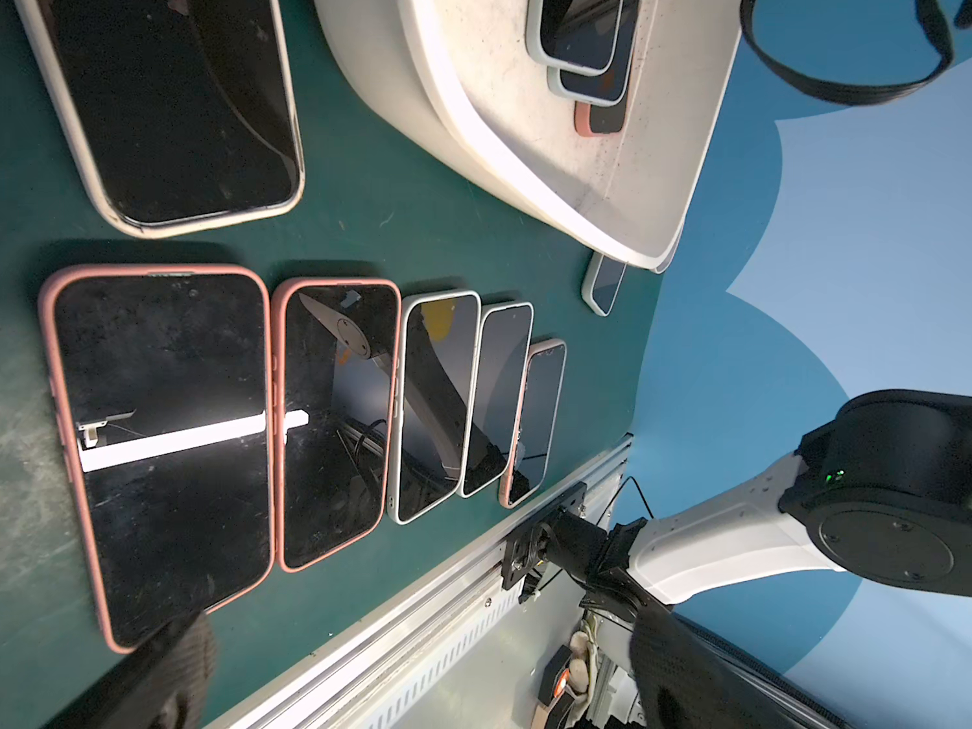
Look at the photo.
the pink-cased phone at (89, 270) height off gripper centerline, wrist view: Up by 2.1 inches
gripper lateral delta to the top phone at (157, 43): Left by 3.3 inches
fingers to the pink-cased phone at (89, 270) forward along the gripper's axis: 3.0 inches
L/R of the pink-cased phone at (89, 270) w.r.t. gripper: Left
forward TCP travel left to the top phone at (157, 43): 4.0 inches
the top phone at (157, 43) up/down offset (gripper frame): Up by 4.4 inches
